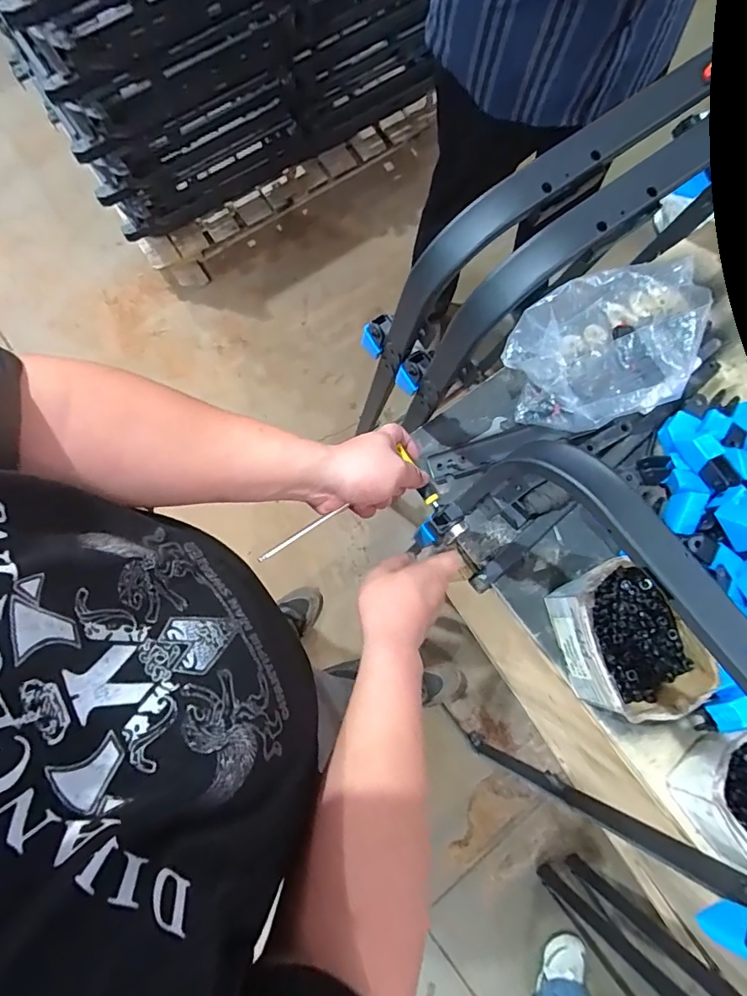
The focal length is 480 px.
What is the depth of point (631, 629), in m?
0.530
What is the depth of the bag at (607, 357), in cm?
62.5
